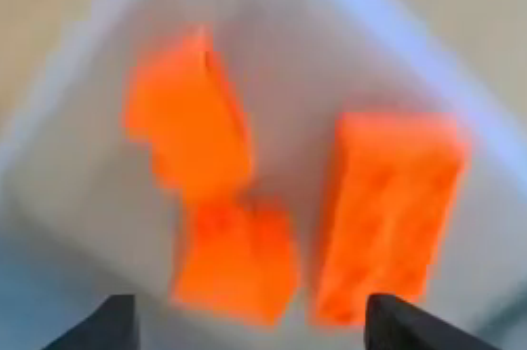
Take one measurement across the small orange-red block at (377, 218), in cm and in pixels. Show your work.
Real size ~ 3.3 cm
Endpoints: (324, 212), (445, 227)
Size in the image = sqrt((445 - 324)**2 + (227 - 212)**2) = 122 px
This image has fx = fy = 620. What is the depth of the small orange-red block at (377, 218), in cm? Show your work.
Distance from the camera = focal length * real size / size in the image = 620 * 3.3 / 122 = 16.8 cm
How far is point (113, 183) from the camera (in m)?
0.191
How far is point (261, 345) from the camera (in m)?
0.230
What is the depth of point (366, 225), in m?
0.170
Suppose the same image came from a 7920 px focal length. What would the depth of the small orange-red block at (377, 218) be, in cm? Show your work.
Distance from the camera = focal length * real size / size in the image = 7920 * 3.3 / 122 = 214.2 cm
